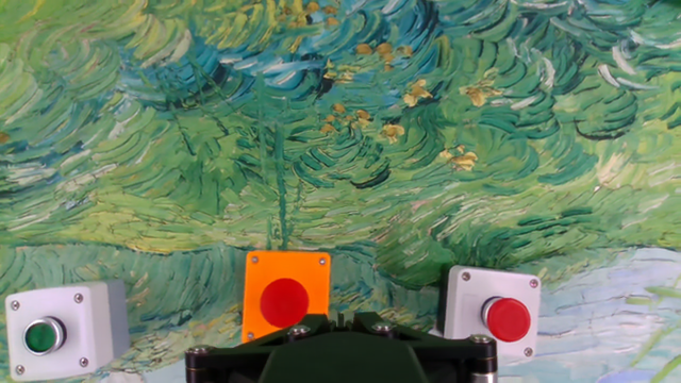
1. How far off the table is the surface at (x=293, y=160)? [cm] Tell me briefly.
Its height is 0.0 centimeters.
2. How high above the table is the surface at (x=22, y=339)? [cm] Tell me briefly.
It's 7.8 centimeters up.
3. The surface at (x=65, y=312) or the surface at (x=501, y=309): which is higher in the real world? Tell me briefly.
It's the surface at (x=501, y=309).
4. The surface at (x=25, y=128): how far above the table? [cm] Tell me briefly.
Its height is 0.0 centimeters.
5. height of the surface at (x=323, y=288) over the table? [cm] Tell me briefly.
It's 6.5 centimeters up.
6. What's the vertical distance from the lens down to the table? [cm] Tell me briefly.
The camera is at 48.2 centimeters.
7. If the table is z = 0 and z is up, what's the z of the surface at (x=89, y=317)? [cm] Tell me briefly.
Its height is 7.0 centimeters.
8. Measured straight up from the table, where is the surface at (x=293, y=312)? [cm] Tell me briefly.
Its height is 8.4 centimeters.
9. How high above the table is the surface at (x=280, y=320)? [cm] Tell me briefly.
It's 8.5 centimeters up.
